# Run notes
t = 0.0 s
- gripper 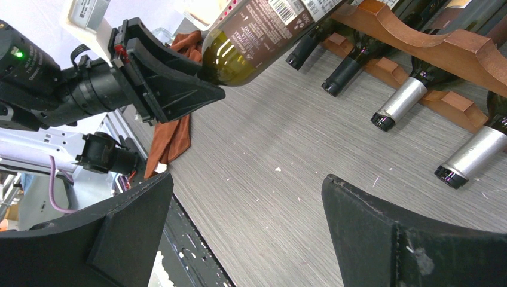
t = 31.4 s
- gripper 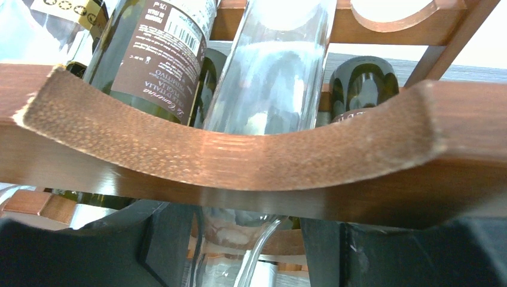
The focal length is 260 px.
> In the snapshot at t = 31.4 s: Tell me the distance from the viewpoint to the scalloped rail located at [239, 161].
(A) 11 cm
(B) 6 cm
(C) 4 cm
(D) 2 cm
B
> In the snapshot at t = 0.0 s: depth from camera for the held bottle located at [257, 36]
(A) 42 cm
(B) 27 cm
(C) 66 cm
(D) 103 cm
B
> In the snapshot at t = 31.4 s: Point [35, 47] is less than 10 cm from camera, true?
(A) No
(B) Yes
A
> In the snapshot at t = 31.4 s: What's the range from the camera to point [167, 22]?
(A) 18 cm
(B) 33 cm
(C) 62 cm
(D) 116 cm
A
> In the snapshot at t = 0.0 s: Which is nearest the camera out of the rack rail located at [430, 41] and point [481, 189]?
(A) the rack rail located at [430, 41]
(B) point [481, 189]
A
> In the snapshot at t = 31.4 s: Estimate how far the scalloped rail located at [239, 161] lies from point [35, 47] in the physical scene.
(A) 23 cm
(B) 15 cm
A
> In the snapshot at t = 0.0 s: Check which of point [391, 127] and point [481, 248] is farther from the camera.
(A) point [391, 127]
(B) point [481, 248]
A
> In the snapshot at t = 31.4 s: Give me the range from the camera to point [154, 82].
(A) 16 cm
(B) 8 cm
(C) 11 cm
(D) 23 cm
A
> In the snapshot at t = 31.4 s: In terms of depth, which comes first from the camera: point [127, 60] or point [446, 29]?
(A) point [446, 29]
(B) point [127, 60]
B
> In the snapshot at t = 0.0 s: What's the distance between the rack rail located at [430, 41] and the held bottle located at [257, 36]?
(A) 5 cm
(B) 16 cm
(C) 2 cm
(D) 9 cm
B
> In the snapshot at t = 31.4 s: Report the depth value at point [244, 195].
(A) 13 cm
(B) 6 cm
B
